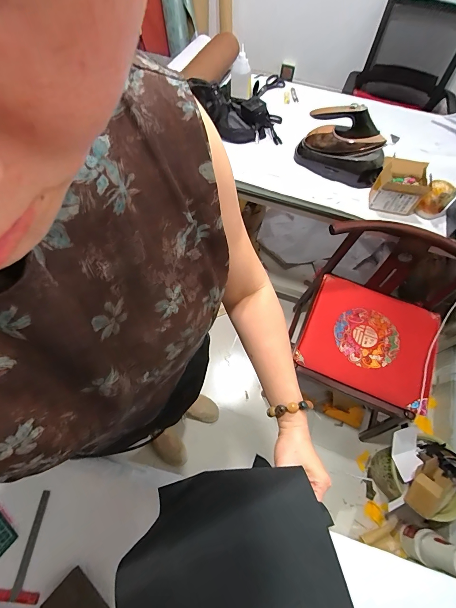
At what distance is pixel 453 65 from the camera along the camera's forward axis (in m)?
1.617

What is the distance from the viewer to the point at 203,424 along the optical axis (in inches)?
51.89

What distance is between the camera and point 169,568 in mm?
293

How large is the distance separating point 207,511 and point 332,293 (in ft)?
3.123

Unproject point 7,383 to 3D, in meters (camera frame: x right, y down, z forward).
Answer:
(-0.135, 0.049, 0.181)

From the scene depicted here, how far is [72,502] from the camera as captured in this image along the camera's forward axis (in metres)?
0.601

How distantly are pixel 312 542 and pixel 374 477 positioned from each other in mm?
1160

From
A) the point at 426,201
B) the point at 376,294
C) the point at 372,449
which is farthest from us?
the point at 372,449

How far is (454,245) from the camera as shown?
2.864 feet

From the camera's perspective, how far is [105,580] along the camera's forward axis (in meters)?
0.543

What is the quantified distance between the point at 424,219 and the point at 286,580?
102.2 centimetres

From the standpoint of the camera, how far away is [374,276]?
1.103m

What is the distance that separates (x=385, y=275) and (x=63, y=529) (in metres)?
1.143

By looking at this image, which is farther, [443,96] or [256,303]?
[443,96]

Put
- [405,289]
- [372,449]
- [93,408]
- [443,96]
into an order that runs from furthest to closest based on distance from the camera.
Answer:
1. [443,96]
2. [405,289]
3. [372,449]
4. [93,408]

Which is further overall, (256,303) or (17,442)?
(256,303)

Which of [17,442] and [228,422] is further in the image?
[228,422]

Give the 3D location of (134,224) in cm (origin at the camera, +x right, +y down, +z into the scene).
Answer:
(-6.9, -5.8, 21.7)

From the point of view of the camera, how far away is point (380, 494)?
119.2cm

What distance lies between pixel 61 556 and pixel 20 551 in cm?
7.9

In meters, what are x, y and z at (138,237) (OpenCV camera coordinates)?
(-0.068, -0.050, 0.223)

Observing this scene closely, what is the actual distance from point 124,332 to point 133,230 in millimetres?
83

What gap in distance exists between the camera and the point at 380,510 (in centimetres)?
118.0
